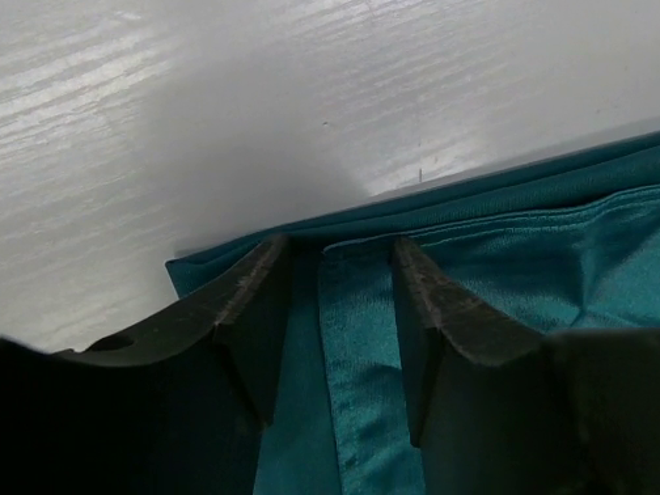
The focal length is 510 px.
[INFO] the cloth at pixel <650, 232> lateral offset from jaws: right by 11 cm
